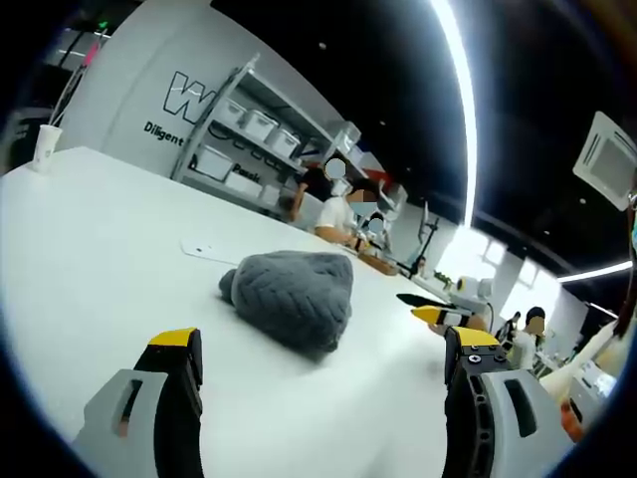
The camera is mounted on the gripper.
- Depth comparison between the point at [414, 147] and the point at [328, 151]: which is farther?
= point at [414, 147]
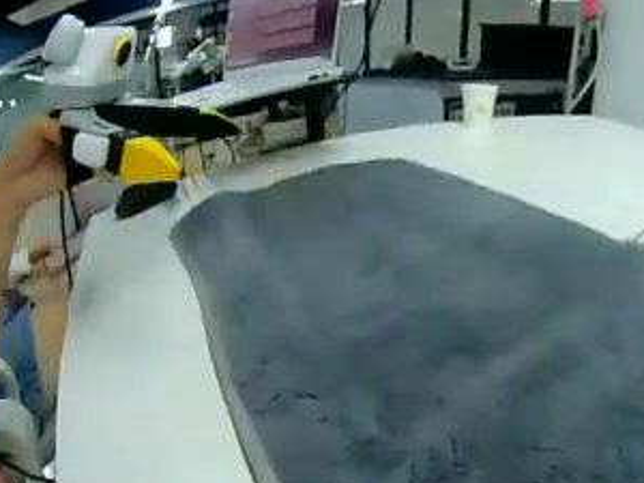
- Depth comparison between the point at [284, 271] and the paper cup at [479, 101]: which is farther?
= paper cup at [479, 101]
